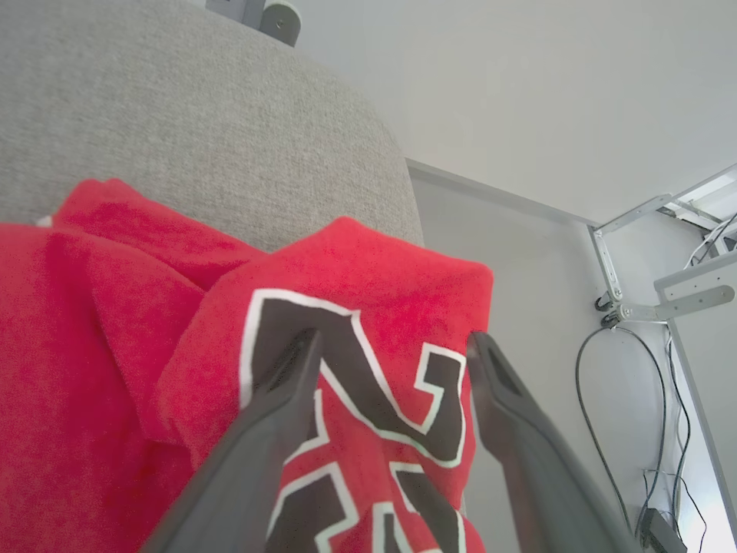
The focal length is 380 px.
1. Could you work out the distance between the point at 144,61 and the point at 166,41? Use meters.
approximately 0.029 meters
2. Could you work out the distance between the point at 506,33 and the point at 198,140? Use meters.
approximately 0.453 meters
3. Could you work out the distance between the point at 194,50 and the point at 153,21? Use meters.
approximately 0.029 meters
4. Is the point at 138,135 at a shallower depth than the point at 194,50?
yes
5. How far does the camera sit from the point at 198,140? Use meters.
approximately 0.223 meters
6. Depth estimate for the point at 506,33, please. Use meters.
approximately 0.485 meters
